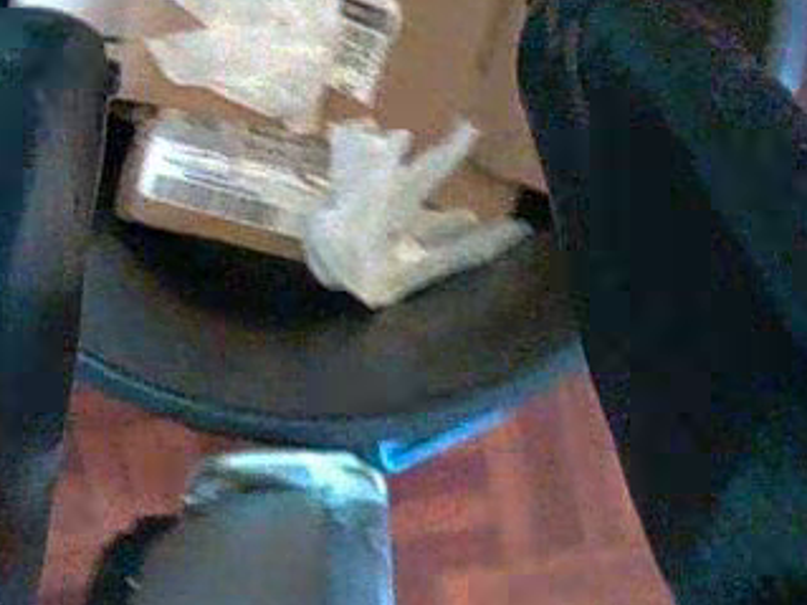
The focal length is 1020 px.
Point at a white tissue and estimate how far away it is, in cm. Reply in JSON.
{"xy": [375, 244], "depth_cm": 40.7}
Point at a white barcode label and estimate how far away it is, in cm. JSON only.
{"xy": [370, 16], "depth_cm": 43.4}
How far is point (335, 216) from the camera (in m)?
0.414
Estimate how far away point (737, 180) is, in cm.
6.3
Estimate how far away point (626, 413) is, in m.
0.079
